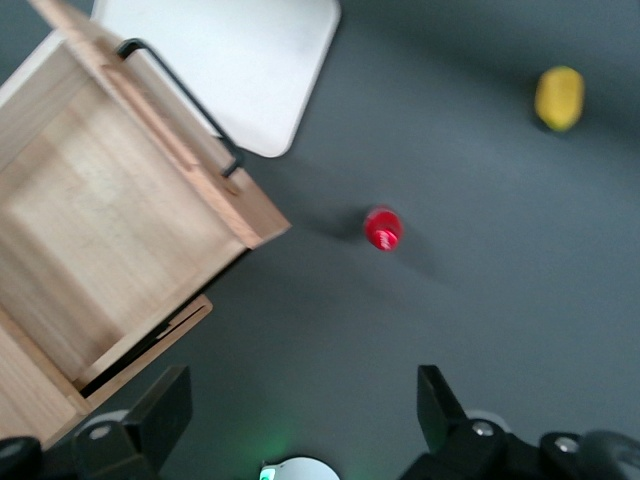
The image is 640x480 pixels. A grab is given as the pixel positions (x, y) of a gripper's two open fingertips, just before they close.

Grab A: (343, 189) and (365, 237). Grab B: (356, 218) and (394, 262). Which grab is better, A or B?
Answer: B

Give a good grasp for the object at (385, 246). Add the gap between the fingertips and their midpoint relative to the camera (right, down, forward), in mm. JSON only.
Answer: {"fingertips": [[366, 211], [402, 255]], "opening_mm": 72, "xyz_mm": [76, -8, 491]}

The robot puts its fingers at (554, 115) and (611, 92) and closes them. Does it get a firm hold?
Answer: No

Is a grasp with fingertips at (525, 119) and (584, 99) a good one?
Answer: Yes

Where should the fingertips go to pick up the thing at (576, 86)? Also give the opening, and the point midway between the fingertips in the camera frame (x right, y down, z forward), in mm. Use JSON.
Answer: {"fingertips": [[523, 103], [585, 101]], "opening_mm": 89, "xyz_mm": [343, -206, 571]}

